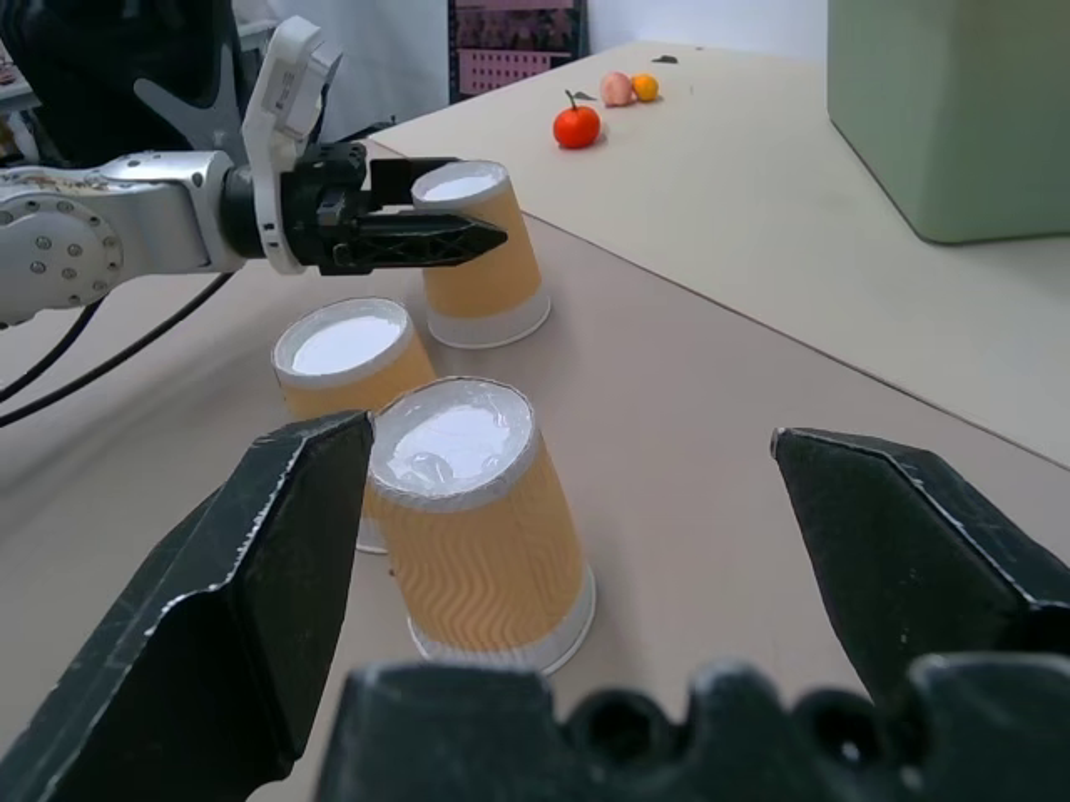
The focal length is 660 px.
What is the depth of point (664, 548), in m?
0.26
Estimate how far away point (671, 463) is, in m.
0.29
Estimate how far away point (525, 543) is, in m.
0.20
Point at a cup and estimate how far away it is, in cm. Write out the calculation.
Location: (489, 301)
Opposite edges: (471, 160), (493, 346)
Size in the image = √((493 - 471)² + (346 - 160)²) = 187 px
True size ≈ 10.5 cm
Depth = focal length · true size / size in the image = 660 · 10.5 / 187 = 37.1 cm
